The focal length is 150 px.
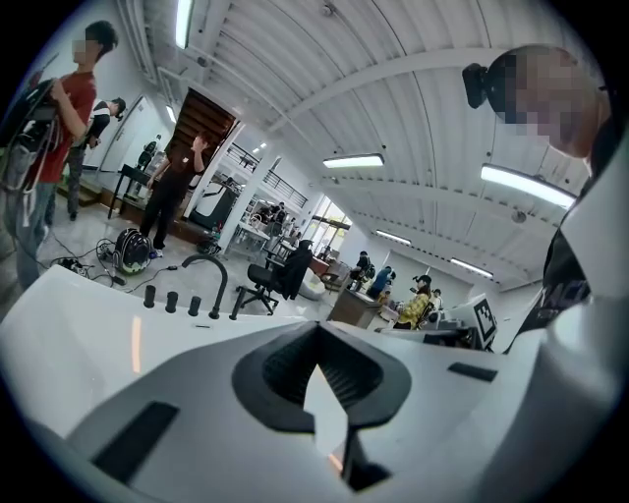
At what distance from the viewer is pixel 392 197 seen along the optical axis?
2967 mm

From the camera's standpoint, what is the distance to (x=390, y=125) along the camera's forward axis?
1.386 meters

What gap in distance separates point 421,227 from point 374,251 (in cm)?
150.0

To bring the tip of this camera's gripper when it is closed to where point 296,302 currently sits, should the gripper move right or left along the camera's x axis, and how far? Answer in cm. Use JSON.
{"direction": "left", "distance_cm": 34.1}

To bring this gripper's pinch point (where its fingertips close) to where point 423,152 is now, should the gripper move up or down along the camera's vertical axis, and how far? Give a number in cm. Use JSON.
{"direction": "up", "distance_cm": 131.6}

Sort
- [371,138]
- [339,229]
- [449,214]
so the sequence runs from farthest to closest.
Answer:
[339,229] → [449,214] → [371,138]

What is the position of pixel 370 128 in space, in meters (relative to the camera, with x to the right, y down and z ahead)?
(0.749, -1.630, 1.599)

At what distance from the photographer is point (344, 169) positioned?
2.927 meters

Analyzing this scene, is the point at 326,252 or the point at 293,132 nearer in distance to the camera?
the point at 293,132

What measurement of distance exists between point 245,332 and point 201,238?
262.7 centimetres

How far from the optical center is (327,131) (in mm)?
2034

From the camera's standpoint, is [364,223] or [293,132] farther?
[364,223]

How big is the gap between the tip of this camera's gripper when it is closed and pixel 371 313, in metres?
2.493

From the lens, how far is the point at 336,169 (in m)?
3.074

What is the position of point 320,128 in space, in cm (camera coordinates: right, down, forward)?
(11.2, -198.2, 203.0)

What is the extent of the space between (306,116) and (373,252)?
3.843 meters

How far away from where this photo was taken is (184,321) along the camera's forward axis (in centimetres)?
47.0

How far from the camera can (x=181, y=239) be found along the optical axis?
2.225 metres

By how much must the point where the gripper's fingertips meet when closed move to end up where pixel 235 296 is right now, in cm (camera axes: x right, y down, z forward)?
(-102.5, 55.0, 164.5)

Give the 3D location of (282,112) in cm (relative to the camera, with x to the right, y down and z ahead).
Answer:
(-46.5, -203.7, 171.9)

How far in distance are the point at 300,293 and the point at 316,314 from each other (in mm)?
716

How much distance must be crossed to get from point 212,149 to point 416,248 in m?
6.183

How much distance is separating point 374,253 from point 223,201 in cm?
424.1

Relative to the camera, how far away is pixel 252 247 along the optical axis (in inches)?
131.17

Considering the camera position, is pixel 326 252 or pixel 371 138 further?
pixel 326 252

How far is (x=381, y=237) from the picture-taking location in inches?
171.02

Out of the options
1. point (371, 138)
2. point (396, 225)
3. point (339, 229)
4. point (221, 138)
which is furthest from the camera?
point (339, 229)
